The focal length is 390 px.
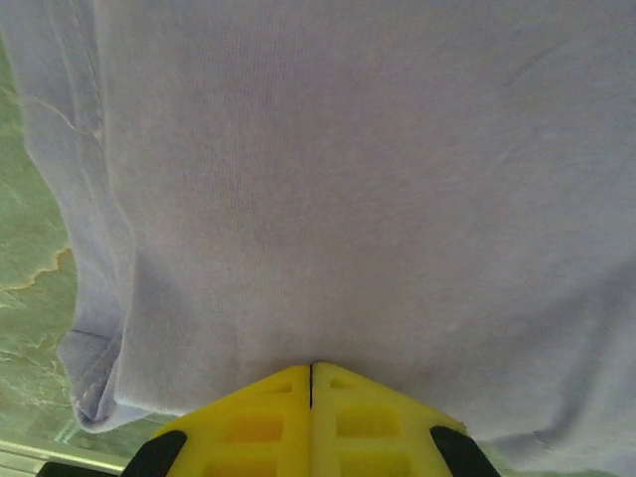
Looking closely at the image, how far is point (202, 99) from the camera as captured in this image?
81 millimetres

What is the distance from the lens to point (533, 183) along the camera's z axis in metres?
0.082

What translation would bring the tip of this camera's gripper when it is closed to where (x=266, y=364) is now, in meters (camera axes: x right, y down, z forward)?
(-0.014, 0.000, 0.014)

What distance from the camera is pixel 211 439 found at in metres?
0.061

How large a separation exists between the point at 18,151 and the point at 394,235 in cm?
10.0

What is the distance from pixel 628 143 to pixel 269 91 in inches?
2.75

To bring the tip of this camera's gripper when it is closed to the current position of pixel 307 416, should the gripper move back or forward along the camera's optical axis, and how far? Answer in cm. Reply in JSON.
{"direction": "back", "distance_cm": 2.7}

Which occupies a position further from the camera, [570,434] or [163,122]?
[570,434]

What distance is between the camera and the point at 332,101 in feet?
0.256

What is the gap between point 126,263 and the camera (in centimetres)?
10.9

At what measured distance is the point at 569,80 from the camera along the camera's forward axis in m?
0.070

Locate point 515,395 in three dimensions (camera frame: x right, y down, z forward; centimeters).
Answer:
(5.7, 4.4, 11.0)

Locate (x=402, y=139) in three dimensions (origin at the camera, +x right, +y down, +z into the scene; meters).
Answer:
(0.019, -0.021, 0.081)

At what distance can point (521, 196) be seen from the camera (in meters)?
0.084

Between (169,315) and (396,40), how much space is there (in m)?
0.085

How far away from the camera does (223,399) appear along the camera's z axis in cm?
7.3

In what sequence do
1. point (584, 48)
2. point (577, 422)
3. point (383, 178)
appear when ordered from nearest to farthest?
1. point (584, 48)
2. point (383, 178)
3. point (577, 422)

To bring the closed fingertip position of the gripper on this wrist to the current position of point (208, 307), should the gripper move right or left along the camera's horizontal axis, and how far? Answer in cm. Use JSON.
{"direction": "left", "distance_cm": 2.9}

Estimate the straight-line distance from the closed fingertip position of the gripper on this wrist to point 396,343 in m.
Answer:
0.024

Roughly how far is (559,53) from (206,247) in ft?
0.273

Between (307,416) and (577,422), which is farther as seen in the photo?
(577,422)

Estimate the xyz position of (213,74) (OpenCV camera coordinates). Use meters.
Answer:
(-0.020, -0.033, 0.077)

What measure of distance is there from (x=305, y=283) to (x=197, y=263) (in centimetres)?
2.8

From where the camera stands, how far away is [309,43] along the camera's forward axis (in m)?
0.072

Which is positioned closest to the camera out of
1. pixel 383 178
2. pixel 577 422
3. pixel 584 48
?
pixel 584 48

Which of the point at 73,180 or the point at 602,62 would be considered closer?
the point at 602,62
